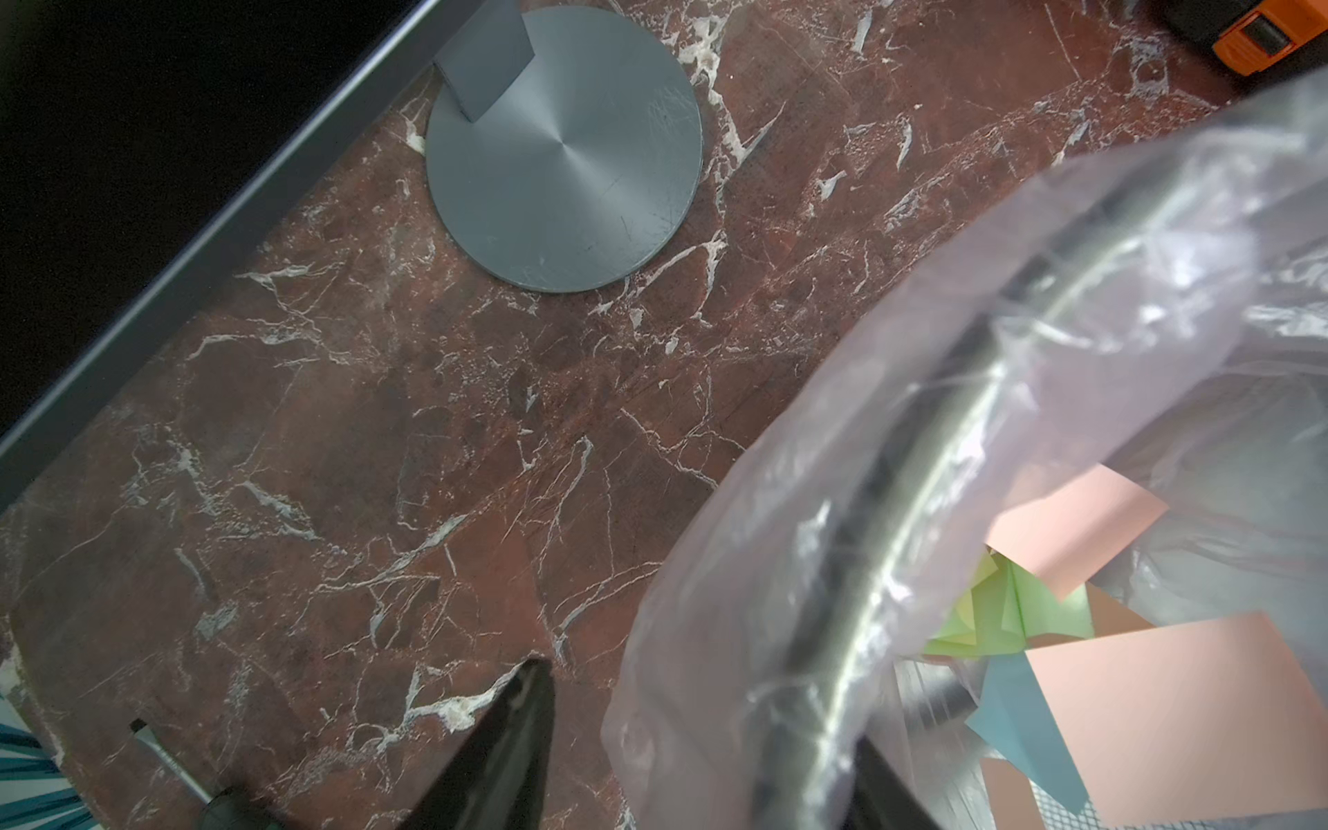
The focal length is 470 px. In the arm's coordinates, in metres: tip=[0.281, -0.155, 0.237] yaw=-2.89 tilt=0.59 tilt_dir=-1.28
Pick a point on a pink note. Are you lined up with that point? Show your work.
Pink note: pixel (1062, 534)
Where the gripper would land: (672, 531)
Gap right in the picture ≈ 0.162 m
Gap up in the picture ≈ 0.015 m
Picture right, in the arm's axes = (cos(yaw), sin(yaw)) = (cos(-2.89), sin(-2.89)) = (-0.969, -0.249)
Picture up, in the arm's axes = (-sin(yaw), cos(yaw)) = (0.249, -0.969)
Move = gap right × picture right + gap up × picture up = 0.162 × (-0.969, -0.249) + 0.015 × (0.249, -0.969) = (-0.153, -0.055) m
Target = tip + move = (0.281, -0.155) + (-0.153, -0.055) = (0.128, -0.210) m
Distance to move = √((-0.153)² + (-0.055)²) = 0.163 m
Lined up (within 0.02 m)? 0.163 ≥ 0.02, so no
